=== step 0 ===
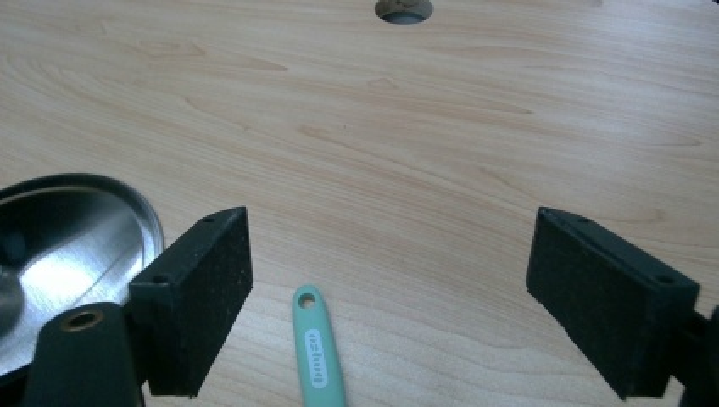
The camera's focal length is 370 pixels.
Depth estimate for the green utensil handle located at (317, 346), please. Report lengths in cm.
15.8

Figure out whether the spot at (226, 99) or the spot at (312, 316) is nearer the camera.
spot at (312, 316)

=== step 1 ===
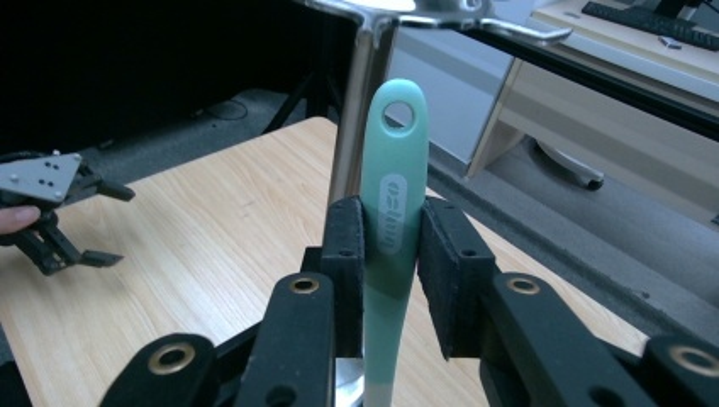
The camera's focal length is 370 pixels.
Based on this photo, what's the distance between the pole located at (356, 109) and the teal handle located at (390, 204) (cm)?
8.3

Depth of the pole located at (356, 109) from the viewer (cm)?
17.0

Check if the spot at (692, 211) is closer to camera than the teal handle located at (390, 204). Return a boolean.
false

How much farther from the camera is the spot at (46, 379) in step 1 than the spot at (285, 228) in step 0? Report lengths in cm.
17.0

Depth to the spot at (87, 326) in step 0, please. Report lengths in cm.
6.0

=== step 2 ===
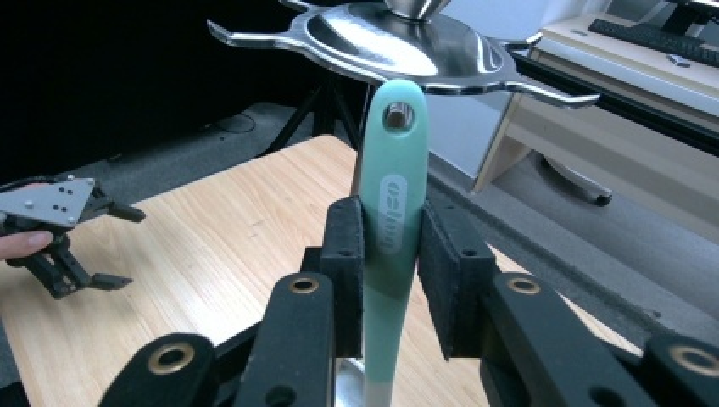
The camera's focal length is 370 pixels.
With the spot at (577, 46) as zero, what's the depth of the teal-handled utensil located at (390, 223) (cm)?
-110.9

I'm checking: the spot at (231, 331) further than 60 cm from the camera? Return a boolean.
false

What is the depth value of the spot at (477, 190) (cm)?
175.6

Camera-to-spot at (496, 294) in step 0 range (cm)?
17.7

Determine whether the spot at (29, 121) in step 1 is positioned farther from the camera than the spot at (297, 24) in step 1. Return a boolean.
false

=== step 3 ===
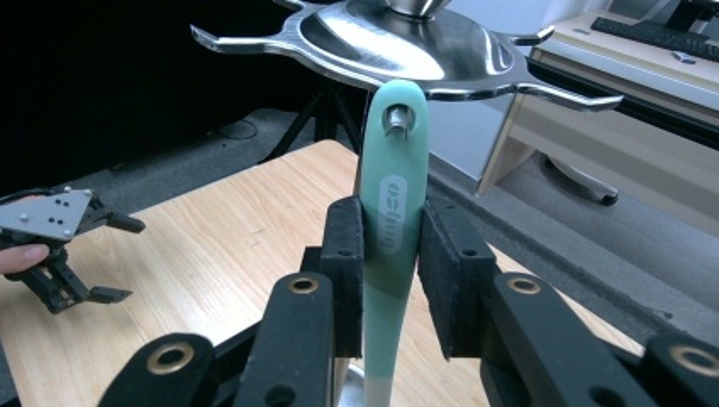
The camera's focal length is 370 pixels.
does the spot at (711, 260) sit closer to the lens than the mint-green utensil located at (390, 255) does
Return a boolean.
false

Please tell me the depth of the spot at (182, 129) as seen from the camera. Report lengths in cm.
160.5

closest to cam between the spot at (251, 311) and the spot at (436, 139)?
spot at (251, 311)

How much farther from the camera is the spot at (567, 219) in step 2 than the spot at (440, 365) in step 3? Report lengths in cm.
125.6

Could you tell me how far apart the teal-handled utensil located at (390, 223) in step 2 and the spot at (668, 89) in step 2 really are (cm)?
138.0

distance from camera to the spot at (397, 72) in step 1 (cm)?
173.7

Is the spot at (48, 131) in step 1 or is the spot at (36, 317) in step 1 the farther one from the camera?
spot at (48, 131) in step 1

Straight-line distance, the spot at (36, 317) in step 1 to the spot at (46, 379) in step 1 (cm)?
7.9

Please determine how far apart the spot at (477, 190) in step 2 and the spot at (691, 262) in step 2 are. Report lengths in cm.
96.1

